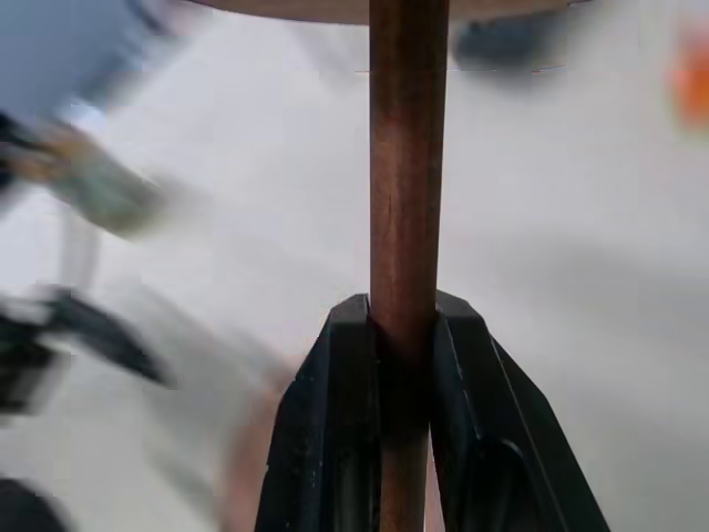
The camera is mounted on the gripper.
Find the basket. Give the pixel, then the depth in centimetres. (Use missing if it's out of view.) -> missing
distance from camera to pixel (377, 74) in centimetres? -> 7.5 centimetres
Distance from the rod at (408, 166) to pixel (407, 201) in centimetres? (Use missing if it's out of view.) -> 0.6 centimetres
